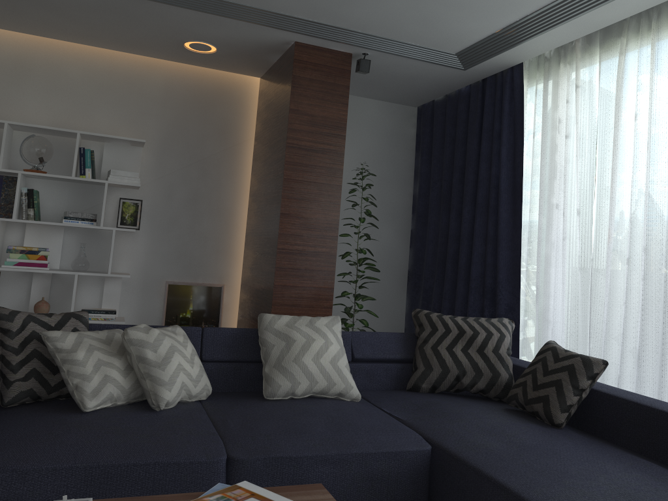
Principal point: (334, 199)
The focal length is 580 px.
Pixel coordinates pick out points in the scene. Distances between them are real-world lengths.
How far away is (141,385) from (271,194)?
211 cm

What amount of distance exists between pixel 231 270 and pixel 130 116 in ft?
5.16

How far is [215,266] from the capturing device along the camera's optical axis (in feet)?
16.6

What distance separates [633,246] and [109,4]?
3.60 meters

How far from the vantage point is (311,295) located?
413 cm

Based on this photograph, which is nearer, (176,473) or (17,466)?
(17,466)

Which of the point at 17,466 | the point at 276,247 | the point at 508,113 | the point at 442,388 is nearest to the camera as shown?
the point at 17,466

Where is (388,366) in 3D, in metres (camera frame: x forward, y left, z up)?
(3.22, -0.30, -0.94)

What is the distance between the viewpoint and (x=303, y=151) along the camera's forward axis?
417 centimetres

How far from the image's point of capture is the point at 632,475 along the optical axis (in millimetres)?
2062

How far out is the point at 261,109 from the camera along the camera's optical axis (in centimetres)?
499

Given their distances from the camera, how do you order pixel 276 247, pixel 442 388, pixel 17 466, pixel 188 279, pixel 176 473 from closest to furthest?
pixel 17 466 < pixel 176 473 < pixel 442 388 < pixel 276 247 < pixel 188 279

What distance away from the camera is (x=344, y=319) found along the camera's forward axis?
489cm

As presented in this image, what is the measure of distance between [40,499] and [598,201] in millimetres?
3255

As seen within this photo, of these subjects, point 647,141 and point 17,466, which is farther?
point 647,141

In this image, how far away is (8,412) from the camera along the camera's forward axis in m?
2.26

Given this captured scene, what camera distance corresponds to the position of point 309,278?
4.13 meters

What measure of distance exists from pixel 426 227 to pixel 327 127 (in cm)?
168

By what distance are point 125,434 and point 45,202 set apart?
3048 millimetres

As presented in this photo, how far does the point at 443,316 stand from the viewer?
333 centimetres

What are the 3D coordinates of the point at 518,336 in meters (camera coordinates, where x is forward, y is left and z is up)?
(4.07, -1.31, -0.97)

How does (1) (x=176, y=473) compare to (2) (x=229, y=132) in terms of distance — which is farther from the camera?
(2) (x=229, y=132)

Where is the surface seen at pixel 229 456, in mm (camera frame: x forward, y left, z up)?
(2041, 369, -913)
